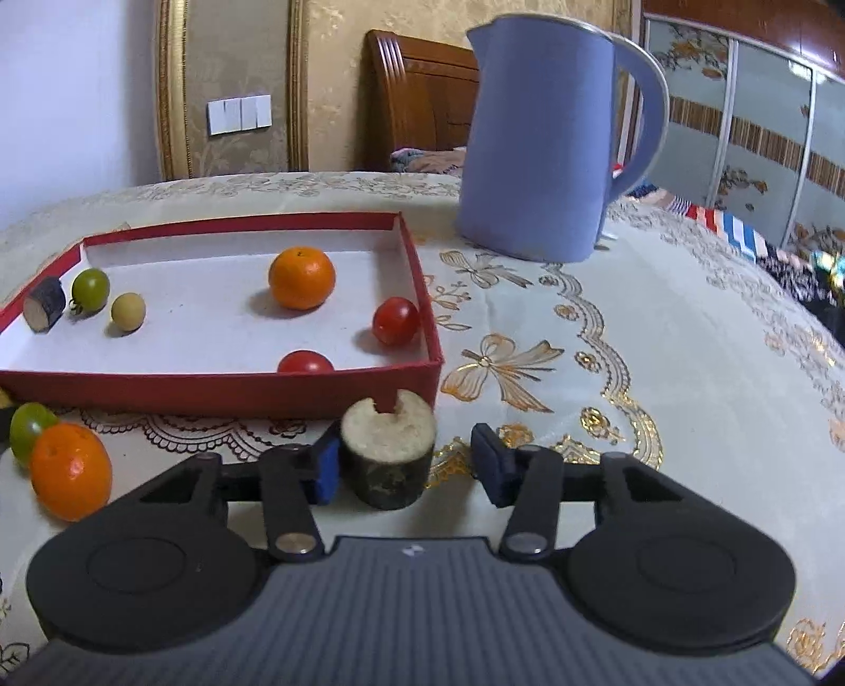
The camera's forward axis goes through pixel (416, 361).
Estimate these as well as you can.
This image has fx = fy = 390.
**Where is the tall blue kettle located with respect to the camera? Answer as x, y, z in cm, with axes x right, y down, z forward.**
(11.0, -12.8, 31.4)

